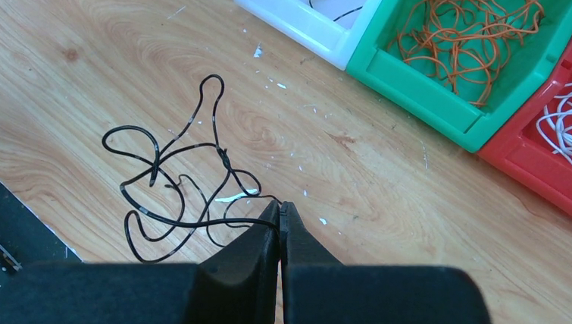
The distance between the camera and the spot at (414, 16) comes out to 11 inches.
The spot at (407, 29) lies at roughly 12 inches from the camera.
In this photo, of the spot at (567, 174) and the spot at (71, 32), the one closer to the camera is the spot at (567, 174).
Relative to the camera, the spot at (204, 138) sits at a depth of 11 inches.
